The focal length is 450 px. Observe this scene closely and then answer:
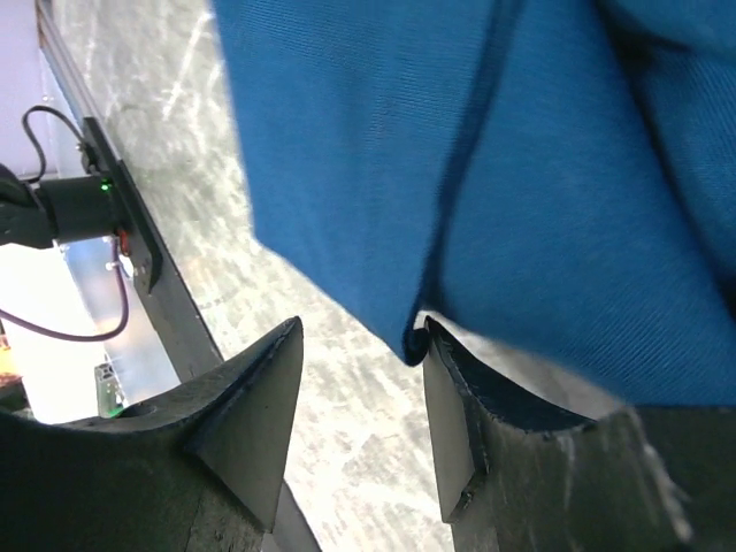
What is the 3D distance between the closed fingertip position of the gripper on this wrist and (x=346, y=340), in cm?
8.4

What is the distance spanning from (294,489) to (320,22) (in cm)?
31.6

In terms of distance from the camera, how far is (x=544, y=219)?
8.7 cm

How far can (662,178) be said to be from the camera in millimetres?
82

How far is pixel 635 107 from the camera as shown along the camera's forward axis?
0.081 meters

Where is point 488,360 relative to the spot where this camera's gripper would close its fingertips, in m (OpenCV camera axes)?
(0.046, 0.013, 0.016)

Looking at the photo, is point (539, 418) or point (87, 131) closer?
point (539, 418)

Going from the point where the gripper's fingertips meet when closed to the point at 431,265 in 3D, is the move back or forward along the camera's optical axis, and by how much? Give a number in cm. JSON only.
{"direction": "back", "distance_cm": 4.2}

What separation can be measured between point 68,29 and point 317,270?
522 mm

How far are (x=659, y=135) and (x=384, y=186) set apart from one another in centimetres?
5.7

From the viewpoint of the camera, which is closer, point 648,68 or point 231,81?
point 648,68

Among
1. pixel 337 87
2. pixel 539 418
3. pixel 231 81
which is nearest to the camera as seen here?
pixel 539 418

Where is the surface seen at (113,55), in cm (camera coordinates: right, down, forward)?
(-23.1, -19.1, 39.1)

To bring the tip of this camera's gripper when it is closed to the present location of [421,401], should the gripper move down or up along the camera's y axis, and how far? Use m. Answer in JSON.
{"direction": "down", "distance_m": 0.038}

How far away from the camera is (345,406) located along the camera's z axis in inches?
9.77

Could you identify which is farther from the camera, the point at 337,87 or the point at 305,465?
the point at 305,465

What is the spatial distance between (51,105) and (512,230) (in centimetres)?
75.7

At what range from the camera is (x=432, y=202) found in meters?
0.098

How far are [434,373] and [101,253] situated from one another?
628mm

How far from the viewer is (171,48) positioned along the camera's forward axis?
30.0 centimetres

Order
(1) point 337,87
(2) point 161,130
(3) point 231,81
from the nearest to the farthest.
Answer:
(1) point 337,87, (3) point 231,81, (2) point 161,130

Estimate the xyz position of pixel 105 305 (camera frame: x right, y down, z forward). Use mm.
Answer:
(-417, 48, 688)

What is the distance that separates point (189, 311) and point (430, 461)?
281 millimetres

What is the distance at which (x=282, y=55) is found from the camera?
118 mm

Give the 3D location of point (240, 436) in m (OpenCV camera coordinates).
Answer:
(-0.026, 0.031, 0.085)

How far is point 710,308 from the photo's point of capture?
0.259ft

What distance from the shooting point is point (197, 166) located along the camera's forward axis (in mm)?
316
